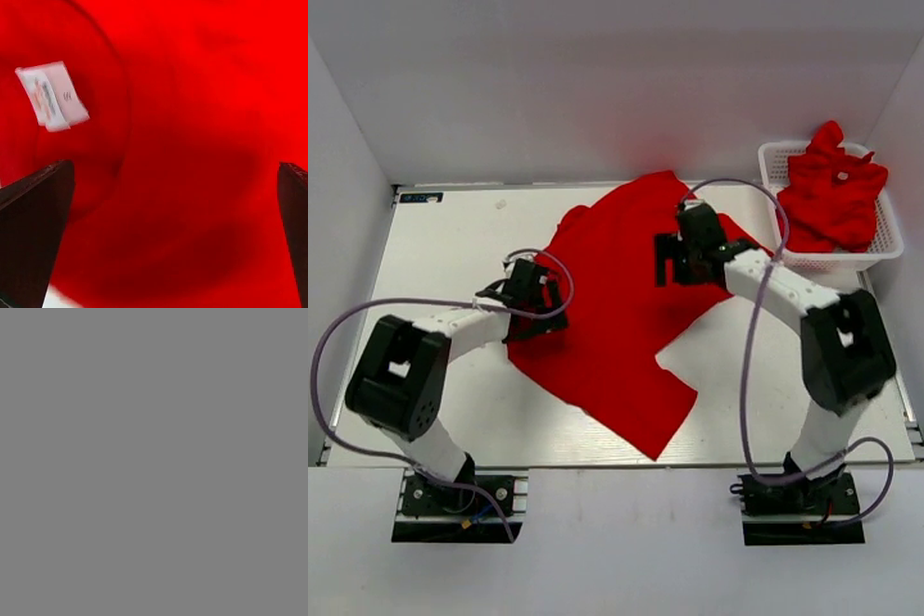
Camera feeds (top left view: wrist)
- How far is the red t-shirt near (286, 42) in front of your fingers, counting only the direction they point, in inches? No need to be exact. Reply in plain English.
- Along the gripper's pointing direction, the red t-shirt near (286, 42) lies ahead of the fingertips by 2 in.
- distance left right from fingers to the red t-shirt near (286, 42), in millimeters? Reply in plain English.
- The side offset from the fingertips to the red t-shirt near (286, 42) works out to 52 mm right.
